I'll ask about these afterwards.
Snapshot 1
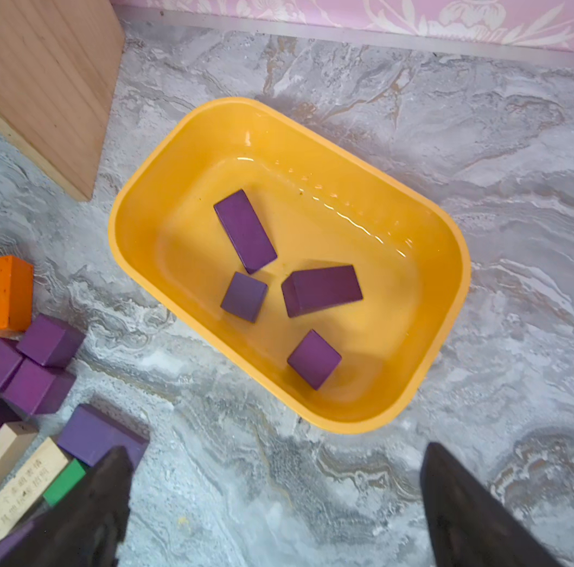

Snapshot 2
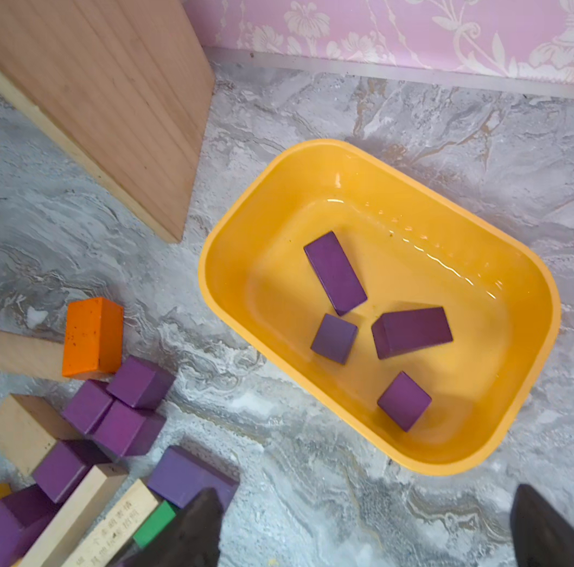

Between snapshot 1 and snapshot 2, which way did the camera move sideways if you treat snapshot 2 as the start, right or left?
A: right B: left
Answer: A
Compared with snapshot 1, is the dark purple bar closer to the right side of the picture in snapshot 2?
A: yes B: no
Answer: A
